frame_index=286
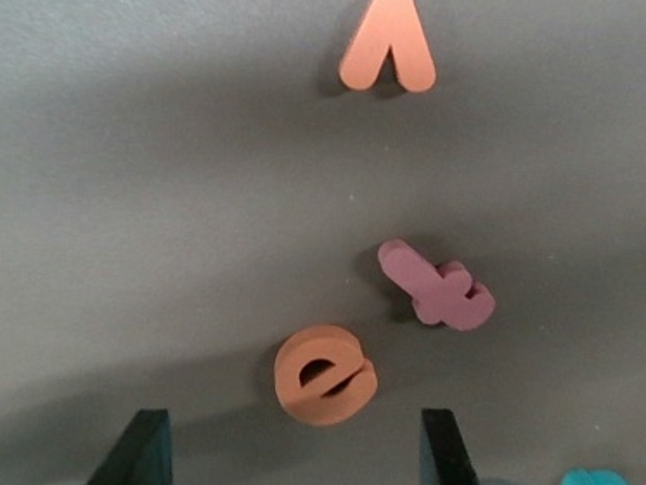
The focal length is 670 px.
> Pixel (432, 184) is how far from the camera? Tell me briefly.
Around 17.4 cm.
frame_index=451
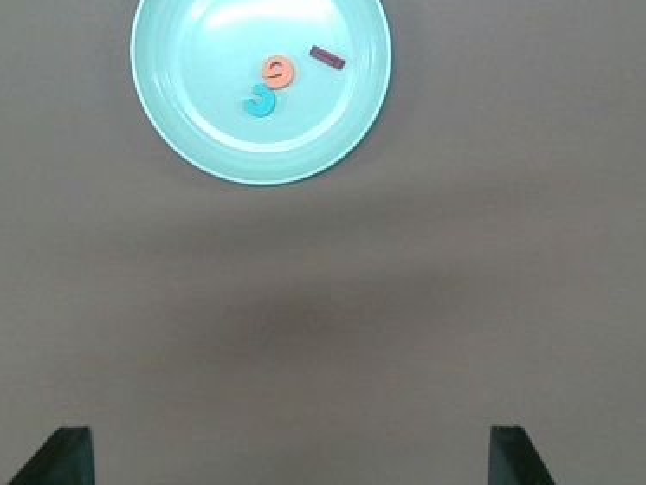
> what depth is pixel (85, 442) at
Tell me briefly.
Somewhere near 15.4 cm.
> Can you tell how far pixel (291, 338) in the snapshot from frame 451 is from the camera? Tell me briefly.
58.6 cm, roughly.
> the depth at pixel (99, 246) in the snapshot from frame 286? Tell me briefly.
It's 16.9 cm away.
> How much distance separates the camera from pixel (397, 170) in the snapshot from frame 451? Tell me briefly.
Estimated at 55.0 cm.
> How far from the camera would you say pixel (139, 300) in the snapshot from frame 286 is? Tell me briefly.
I'd estimate 17.5 cm.
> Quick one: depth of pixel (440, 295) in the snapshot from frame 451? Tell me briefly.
It's about 57.9 cm away.
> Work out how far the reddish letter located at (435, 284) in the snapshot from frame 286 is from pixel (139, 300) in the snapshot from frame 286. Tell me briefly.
Around 7.6 cm.
